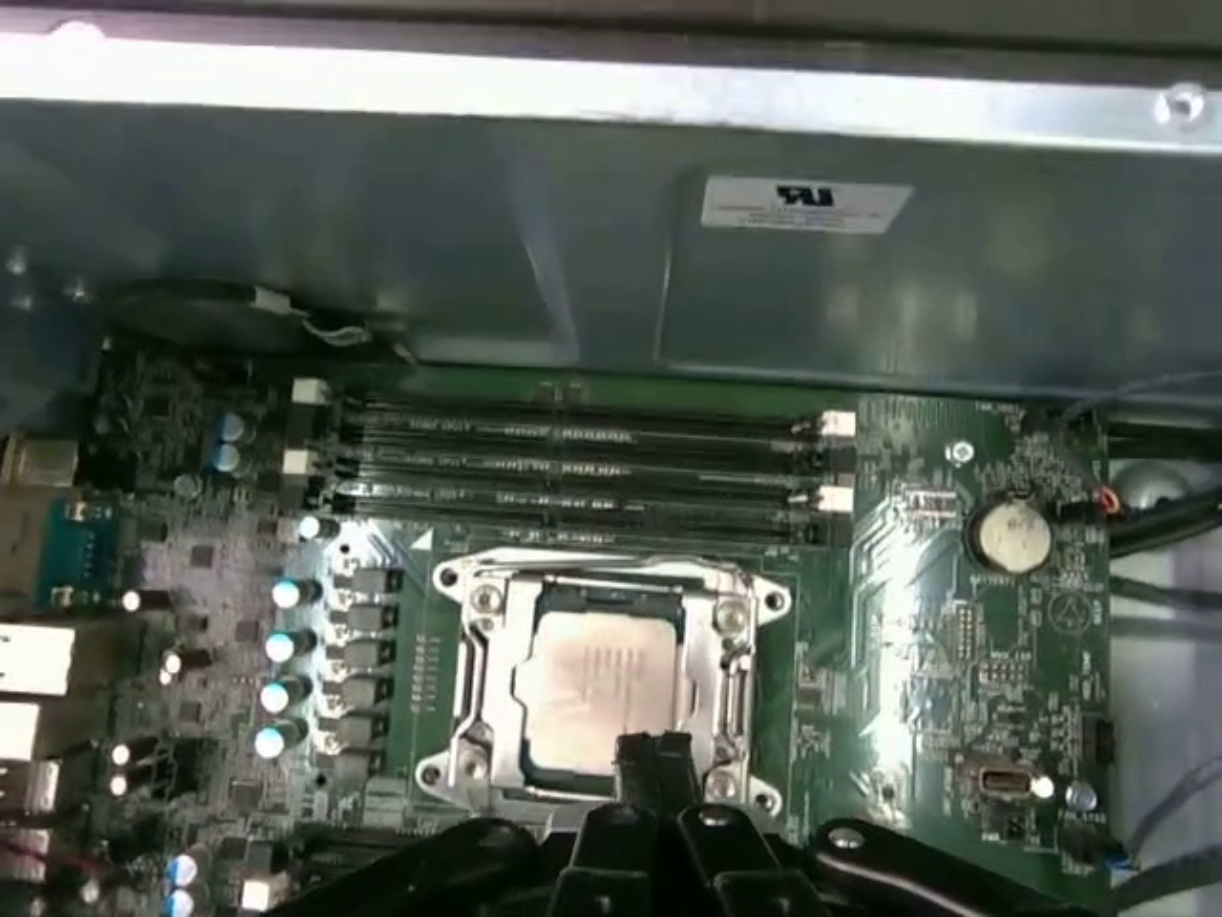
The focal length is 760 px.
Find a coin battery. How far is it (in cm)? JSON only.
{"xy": [1007, 537], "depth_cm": 21.4}
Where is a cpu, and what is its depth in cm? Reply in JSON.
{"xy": [596, 677], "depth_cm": 21.1}
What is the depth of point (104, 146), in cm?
11.7
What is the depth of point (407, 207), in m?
0.131
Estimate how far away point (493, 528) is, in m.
0.224
